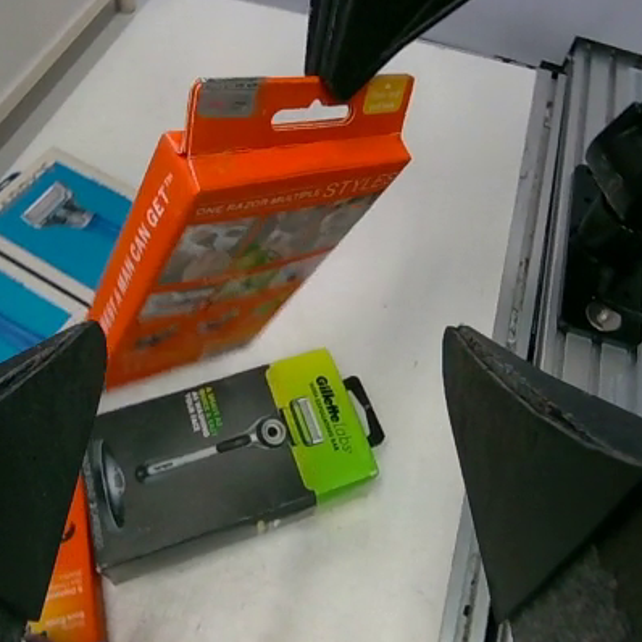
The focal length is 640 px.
- What's the horizontal offset of the top orange pack @ 247,199 from the tool tip in this view? Roughly is fine. Reply in plain English.
- The sideways correction needed to align the end effector with the top orange pack @ 247,199 is 12 millimeters to the left.
- Approach-axis distance from fingertips to the top orange pack @ 247,199, please. Roughly is fine. Reply in plain English.
- Moving straight along its axis, the tool tip reaches the level of the top orange pack @ 247,199 after 67 millimeters.
